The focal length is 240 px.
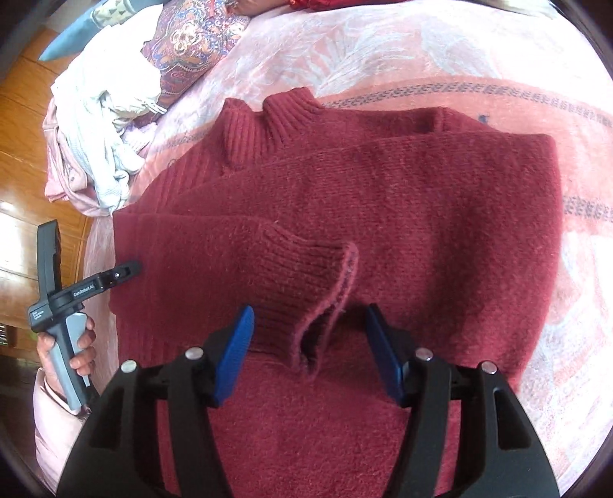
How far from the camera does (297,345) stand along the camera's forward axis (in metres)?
0.122

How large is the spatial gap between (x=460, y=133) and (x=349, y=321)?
0.414 ft

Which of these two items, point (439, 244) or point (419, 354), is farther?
point (439, 244)

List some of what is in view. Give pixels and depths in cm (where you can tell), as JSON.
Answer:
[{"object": "raised ribbed sleeve cuff", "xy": [306, 290], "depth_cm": 12.2}, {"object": "patterned cushion", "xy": [191, 46]}]

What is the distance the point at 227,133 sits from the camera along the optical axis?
0.639 ft

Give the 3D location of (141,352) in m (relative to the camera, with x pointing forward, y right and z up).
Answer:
(0.217, -0.207, -0.125)

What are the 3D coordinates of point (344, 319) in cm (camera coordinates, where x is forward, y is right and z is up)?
(12.3, 1.9, -3.7)

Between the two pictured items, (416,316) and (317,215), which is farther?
(317,215)

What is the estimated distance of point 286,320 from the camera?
0.406 feet

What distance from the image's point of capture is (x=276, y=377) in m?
0.143

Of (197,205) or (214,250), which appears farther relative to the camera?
(197,205)

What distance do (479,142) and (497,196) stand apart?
0.112 ft

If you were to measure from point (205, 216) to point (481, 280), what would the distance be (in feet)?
0.681

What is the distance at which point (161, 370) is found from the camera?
0.068 m

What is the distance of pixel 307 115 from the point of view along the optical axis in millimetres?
171

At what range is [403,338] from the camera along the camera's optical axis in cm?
8.5

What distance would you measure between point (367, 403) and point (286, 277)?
0.088m

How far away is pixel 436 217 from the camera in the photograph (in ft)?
0.351
